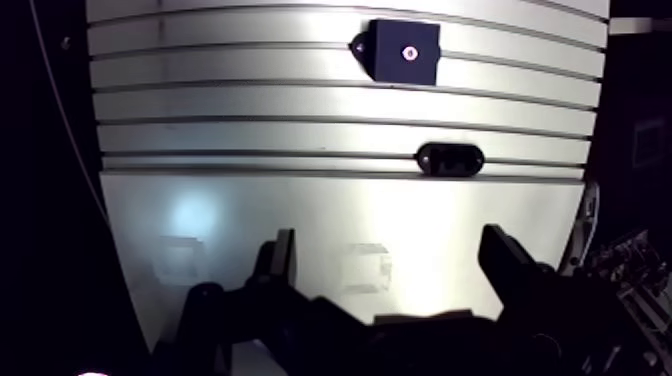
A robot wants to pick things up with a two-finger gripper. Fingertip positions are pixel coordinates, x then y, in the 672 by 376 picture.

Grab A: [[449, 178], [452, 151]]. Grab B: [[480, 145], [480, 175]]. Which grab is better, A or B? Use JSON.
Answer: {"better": "A", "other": "slips"}

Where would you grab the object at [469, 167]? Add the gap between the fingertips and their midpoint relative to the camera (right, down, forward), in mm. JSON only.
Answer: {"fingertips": [[451, 188], [455, 140]], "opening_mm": 74, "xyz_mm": [188, -38, 524]}

